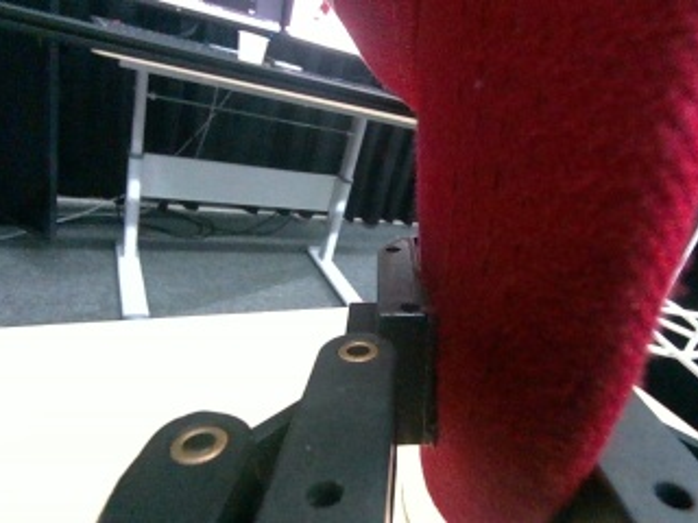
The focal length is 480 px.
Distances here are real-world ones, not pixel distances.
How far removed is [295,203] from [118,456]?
1.527 m

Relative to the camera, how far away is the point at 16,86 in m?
1.327

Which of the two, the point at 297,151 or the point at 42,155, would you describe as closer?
the point at 42,155

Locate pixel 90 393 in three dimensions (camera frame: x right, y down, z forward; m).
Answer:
(-0.197, 0.101, 0.378)

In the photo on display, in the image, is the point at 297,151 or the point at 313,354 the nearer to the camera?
the point at 313,354

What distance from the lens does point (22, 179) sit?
4.666 ft

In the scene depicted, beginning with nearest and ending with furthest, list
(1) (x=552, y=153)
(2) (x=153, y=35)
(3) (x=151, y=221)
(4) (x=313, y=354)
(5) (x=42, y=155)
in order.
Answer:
1. (1) (x=552, y=153)
2. (4) (x=313, y=354)
3. (2) (x=153, y=35)
4. (5) (x=42, y=155)
5. (3) (x=151, y=221)

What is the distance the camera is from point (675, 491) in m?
0.050

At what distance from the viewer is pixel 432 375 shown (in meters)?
0.084

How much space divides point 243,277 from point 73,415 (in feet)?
4.527

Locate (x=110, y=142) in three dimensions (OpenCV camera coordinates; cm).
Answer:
(-85.9, -43.0, 178.2)

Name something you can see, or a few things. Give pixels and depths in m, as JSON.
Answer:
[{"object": "red fabric", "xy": [568, 219], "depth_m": 0.049}]

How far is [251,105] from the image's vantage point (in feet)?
5.900

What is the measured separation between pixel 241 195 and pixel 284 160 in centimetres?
33.5

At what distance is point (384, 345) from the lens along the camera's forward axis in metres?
0.076

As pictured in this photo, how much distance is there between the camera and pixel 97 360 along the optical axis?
16.15 inches

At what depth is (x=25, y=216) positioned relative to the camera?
1.464 metres

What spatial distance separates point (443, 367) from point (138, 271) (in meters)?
1.608
